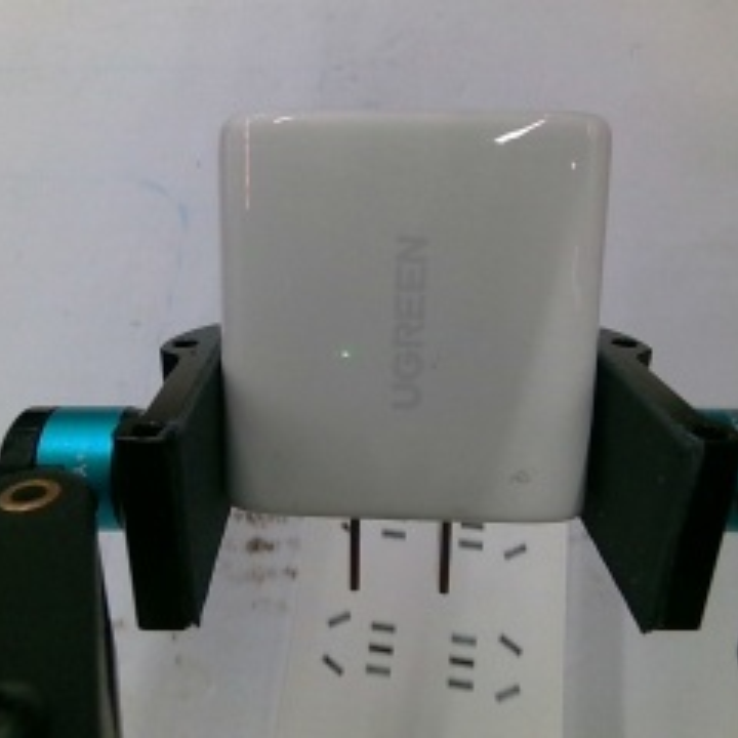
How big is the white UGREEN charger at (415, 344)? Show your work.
Physical size ≈ 5.6 cm
Edges: (415, 115), (415, 518)
Size in the image = 518 − 115 = 403 px
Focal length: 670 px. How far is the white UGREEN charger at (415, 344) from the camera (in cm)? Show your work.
Depth = focal length × physical size / size in the image = 670 × 5.6 / 403 = 9.3 cm
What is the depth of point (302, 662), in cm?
21.0
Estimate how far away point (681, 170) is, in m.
0.302
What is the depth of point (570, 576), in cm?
23.7
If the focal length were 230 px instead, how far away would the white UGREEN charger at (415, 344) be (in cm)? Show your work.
Depth = focal length × physical size / size in the image = 230 × 5.6 / 403 = 3.2 cm
